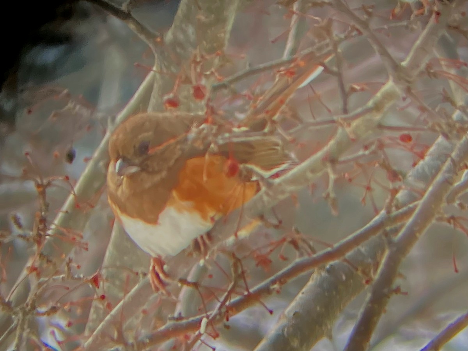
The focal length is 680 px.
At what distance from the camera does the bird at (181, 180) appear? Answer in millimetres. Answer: 349 mm
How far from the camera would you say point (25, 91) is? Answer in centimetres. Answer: 38.7 cm
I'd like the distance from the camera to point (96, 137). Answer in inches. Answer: 16.5 in
